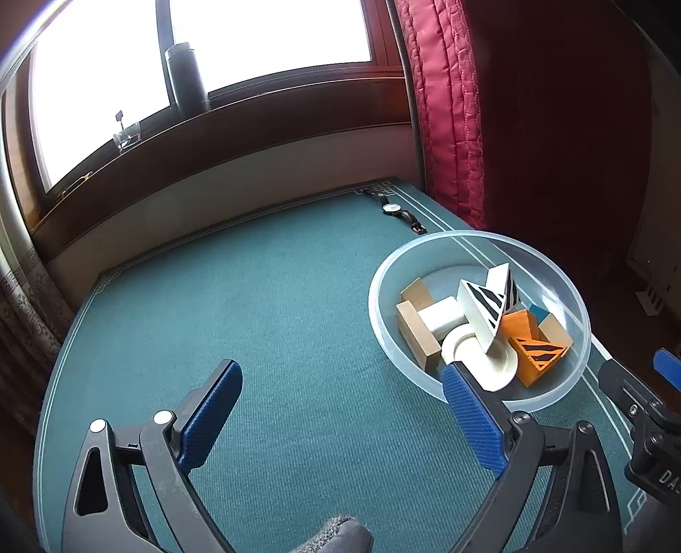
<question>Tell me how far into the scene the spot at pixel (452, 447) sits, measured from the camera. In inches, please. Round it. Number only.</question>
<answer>6</answer>
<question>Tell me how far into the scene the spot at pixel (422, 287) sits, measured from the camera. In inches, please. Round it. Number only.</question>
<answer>10</answer>
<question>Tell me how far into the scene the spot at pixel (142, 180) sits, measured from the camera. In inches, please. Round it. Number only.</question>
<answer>16</answer>
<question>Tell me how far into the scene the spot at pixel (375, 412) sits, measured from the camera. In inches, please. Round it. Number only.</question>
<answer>7</answer>
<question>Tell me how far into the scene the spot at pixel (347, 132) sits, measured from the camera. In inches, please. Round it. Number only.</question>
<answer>19</answer>
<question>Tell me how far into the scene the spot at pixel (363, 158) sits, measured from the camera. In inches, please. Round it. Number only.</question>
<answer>21</answer>
